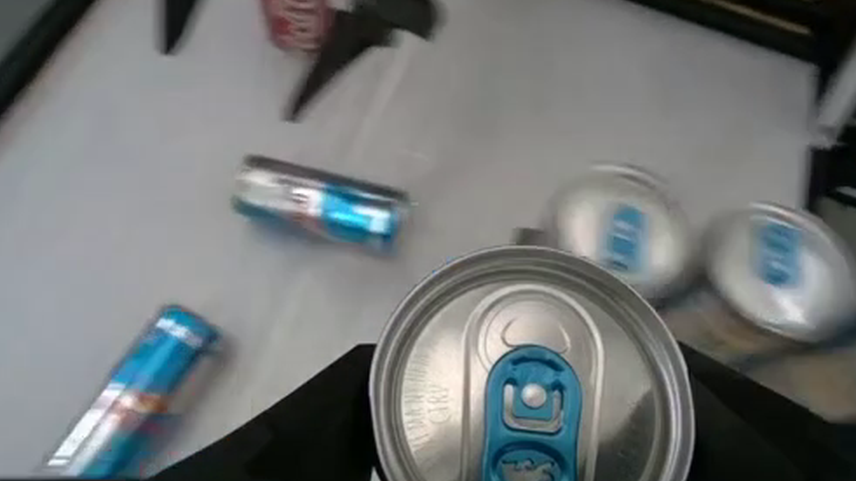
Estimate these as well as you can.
What width must the gripper clear to close on the blue-and-silver can near (351, 211)?
=> The blue-and-silver can near (351, 211): about 4.8 cm.
What is the depth value of the silver canned beverage near (773, 300)?
=> Maybe 19.3 cm.
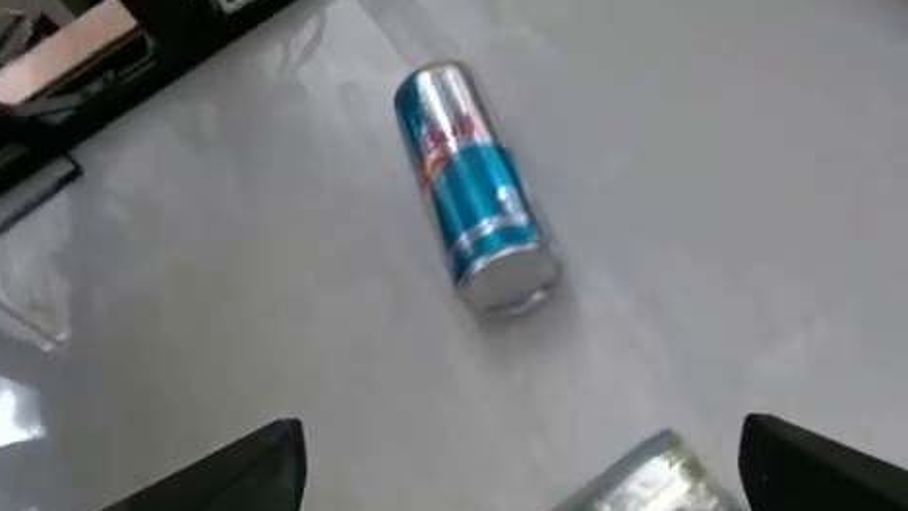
What width must the gripper clear to close on the can near (502, 260)?
=> The can near (502, 260): about 4.1 cm.
What is the depth value of the can near (502, 260)?
=> Maybe 26.7 cm.
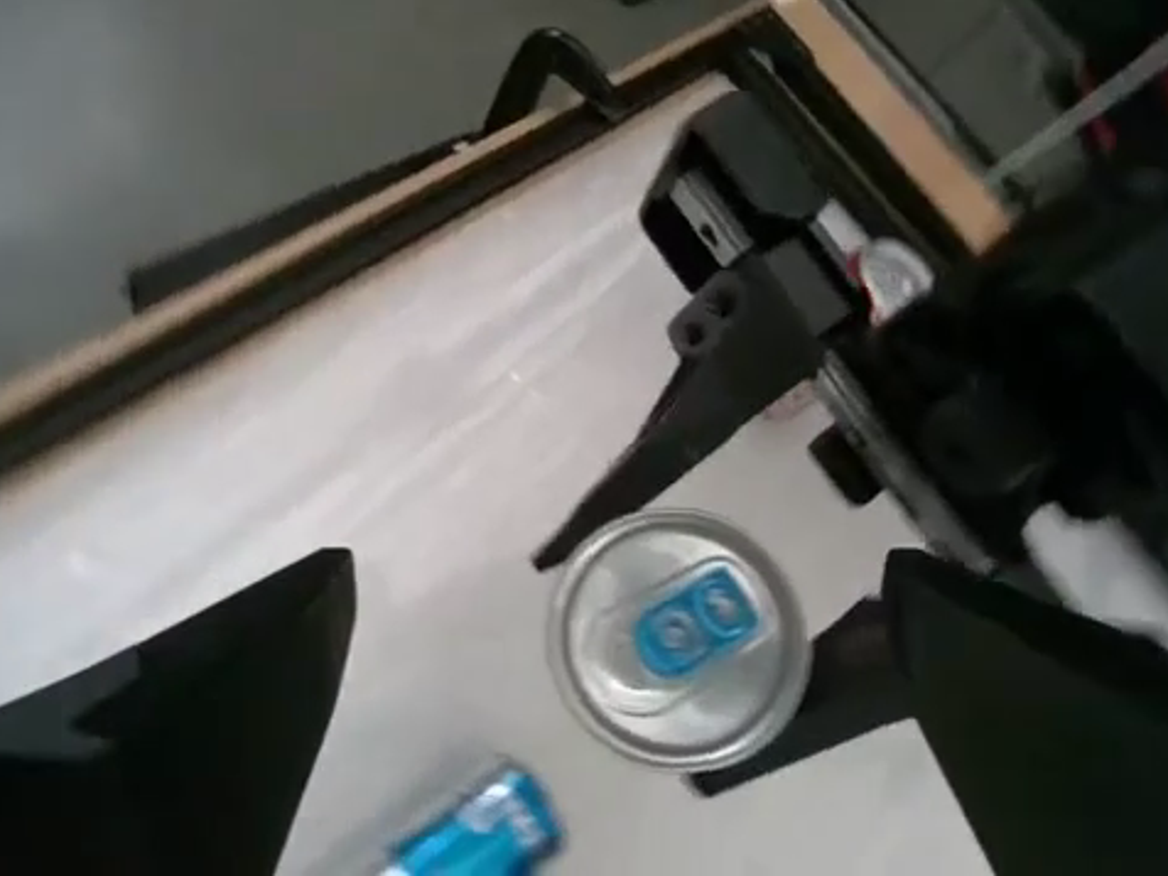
What is the depth value of the can near (676, 622)?
=> Maybe 15.8 cm.
